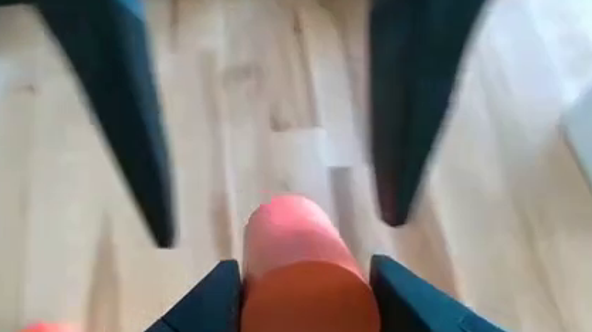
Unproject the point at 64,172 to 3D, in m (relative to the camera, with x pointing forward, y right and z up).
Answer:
(0.397, -0.209, -0.005)

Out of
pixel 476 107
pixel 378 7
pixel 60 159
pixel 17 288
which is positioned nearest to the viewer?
pixel 378 7

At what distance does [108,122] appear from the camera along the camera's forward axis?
0.088m

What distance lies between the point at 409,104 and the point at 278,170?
30.7 cm

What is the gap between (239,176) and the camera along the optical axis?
1.319 feet

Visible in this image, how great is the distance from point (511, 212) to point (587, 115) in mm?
98

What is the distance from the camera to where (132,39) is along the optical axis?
8.4 cm

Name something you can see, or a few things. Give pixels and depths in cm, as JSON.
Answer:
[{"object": "red cylinder block", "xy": [305, 304], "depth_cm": 8.9}]

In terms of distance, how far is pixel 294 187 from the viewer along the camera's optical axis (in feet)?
1.312

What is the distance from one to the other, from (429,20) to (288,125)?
1.086 feet

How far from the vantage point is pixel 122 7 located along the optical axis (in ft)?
0.271

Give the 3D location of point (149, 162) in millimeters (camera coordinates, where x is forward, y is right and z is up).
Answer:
(91, -30, 1)

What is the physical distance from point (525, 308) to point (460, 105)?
0.183 m

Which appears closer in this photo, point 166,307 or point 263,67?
point 166,307

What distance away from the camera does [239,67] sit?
0.446 metres

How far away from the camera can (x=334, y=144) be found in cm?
41.8

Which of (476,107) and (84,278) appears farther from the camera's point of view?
(476,107)

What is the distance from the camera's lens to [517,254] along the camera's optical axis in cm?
38.5
